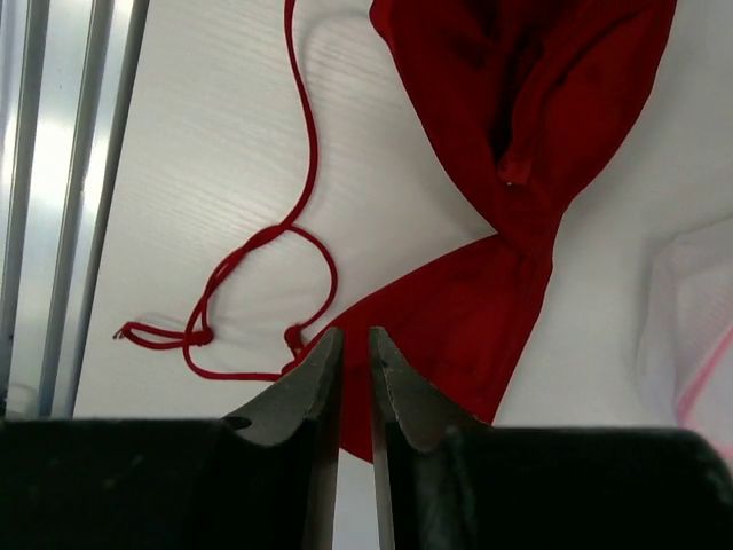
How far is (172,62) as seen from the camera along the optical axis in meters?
0.220

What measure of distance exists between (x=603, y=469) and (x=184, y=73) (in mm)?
246

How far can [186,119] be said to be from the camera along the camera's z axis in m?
0.228

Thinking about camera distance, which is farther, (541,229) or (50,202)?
(50,202)

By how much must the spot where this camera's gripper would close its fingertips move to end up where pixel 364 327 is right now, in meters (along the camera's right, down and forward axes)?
(0.003, 0.002, 0.059)

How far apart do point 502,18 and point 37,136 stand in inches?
9.41

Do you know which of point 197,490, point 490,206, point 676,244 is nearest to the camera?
point 197,490

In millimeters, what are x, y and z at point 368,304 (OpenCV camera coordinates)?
(1, 12, 207)

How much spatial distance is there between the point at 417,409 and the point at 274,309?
18.8 cm

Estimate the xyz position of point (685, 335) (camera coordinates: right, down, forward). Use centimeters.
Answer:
(13.4, 2.4, 18.6)

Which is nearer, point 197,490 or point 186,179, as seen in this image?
point 197,490

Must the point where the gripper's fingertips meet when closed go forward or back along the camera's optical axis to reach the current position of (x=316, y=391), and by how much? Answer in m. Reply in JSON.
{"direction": "back", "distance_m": 0.055}

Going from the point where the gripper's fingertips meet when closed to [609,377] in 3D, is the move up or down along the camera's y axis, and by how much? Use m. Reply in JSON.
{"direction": "down", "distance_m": 0.038}

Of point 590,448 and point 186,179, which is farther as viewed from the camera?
point 186,179

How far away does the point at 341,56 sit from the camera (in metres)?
0.214

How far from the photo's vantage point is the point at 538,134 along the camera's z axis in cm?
20.3

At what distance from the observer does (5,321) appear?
10.87 inches

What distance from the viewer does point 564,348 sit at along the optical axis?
0.256m

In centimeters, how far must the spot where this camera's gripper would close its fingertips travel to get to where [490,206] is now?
9.4

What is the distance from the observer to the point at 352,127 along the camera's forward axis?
224 millimetres

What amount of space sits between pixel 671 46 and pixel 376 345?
20.0 cm

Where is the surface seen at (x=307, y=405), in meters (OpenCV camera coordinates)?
(-0.011, 0.024, 0.086)

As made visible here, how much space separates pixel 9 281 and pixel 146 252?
0.296 feet

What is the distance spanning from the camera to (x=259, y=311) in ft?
0.860

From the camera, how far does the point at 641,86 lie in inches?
7.55

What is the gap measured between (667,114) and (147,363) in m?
0.318

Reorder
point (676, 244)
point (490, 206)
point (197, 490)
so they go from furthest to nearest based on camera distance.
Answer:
1. point (676, 244)
2. point (490, 206)
3. point (197, 490)
